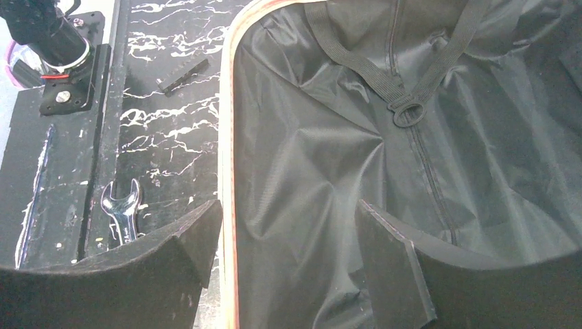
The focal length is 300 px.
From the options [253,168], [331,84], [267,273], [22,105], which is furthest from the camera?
[22,105]

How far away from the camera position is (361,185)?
11.67 inches

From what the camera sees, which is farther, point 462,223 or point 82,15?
point 82,15

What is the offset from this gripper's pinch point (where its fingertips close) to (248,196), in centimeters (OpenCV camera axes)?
(-3.5, 0.5, 10.0)

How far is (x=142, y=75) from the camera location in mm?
432

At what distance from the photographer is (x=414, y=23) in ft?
1.172

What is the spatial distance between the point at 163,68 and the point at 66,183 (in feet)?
0.659

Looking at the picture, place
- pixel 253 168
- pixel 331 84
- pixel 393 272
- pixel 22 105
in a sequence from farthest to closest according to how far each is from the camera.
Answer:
pixel 22 105
pixel 331 84
pixel 253 168
pixel 393 272

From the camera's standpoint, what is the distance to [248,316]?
205mm

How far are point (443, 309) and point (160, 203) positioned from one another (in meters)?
0.339

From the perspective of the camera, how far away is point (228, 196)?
0.227 meters

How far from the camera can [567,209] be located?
29.3cm

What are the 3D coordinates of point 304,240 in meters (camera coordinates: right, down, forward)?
(0.011, 0.063, 0.260)

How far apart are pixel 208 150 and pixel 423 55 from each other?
0.970 feet

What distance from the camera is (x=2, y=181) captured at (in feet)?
1.228

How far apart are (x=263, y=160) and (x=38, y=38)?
14.39 inches

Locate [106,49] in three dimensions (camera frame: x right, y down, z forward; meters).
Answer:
(-0.293, -0.187, 0.466)

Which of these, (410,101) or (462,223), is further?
(410,101)

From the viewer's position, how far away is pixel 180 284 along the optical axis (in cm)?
9.4

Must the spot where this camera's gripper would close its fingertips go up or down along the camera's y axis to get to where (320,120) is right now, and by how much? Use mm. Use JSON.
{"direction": "up", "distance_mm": 66}

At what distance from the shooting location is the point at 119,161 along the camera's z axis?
37.5 cm

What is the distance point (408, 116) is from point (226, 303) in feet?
0.940

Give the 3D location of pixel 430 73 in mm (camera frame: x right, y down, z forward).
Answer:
(171, -116, 364)

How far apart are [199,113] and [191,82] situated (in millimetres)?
57

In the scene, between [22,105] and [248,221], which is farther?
[22,105]

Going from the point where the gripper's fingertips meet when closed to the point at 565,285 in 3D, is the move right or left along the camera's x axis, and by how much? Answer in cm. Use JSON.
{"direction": "right", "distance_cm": 3.8}

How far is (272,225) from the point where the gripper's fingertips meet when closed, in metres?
0.105
